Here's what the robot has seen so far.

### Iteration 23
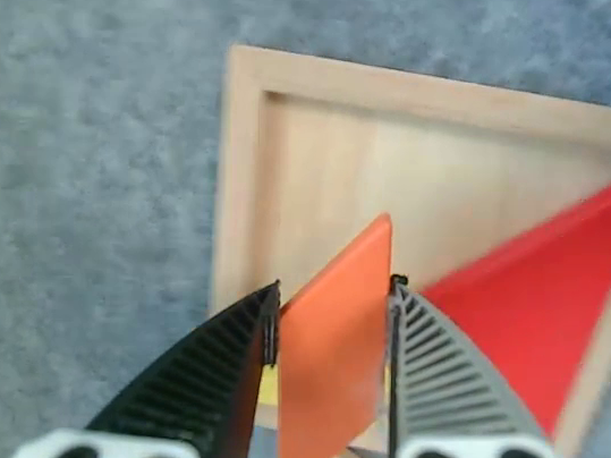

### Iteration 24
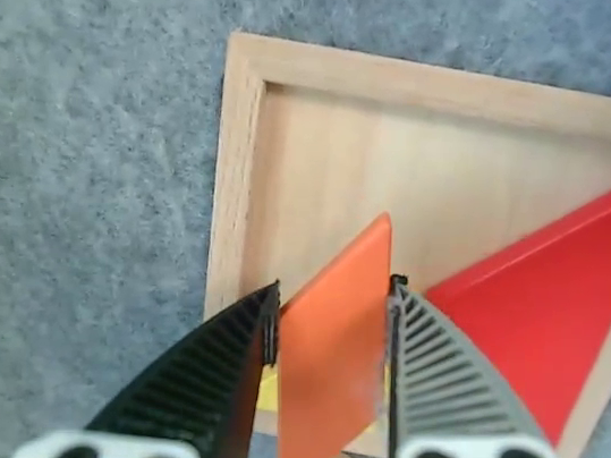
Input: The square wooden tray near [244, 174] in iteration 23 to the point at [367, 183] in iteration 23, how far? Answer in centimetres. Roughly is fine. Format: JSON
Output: {"estimate_cm": 4}
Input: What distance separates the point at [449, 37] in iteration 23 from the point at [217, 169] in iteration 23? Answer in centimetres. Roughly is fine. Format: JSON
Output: {"estimate_cm": 7}
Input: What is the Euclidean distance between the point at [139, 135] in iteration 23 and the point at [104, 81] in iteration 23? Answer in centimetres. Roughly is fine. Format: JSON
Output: {"estimate_cm": 2}
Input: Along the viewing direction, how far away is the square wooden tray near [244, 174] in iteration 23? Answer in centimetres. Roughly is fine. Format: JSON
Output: {"estimate_cm": 14}
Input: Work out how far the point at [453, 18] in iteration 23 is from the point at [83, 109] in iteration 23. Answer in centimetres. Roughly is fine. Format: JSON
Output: {"estimate_cm": 11}
